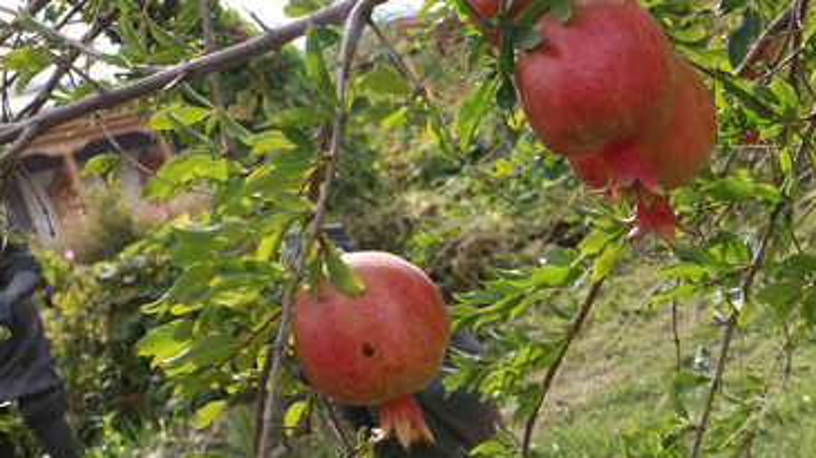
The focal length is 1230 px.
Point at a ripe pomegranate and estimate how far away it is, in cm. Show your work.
Location: (374, 340)
Opposite edges: (352, 253), (405, 447)
Size in pixels = √((405 − 352)² + (447 − 253)²) = 201 px
Actual size ≈ 10.3 cm
Depth = focal length × actual size ÷ size in pixels = 1230 × 10.3 ÷ 201 = 63.0 cm
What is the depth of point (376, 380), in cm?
62.2
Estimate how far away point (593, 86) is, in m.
0.603
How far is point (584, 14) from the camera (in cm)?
62.0
